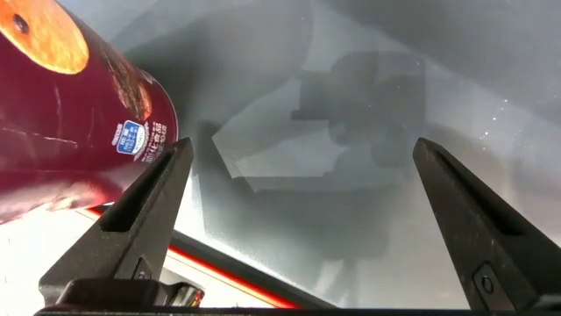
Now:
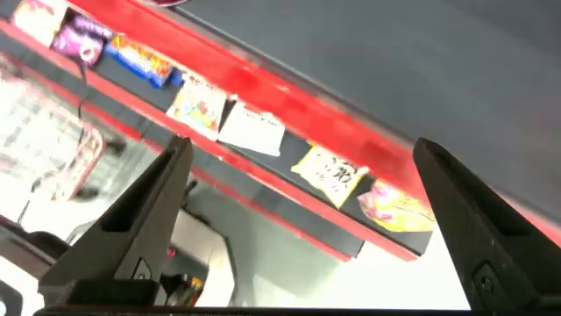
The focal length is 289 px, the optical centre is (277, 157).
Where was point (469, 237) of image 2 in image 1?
on the gripper
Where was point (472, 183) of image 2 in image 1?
on the gripper
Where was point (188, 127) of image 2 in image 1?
hidden
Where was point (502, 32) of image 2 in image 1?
out of view
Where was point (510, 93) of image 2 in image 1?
out of view
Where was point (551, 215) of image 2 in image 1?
out of view
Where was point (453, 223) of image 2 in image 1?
on the gripper
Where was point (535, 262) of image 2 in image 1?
on the gripper
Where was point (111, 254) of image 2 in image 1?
on the gripper
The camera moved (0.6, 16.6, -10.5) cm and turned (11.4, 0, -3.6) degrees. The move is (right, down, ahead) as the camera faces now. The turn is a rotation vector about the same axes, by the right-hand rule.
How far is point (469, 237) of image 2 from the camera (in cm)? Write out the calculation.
Same point in image 1: it moves with the camera, so can't triangulate
Depth ≈ 8.7 cm
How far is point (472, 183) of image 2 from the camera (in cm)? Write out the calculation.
Same point in image 1: it moves with the camera, so can't triangulate
Depth ≈ 9.6 cm
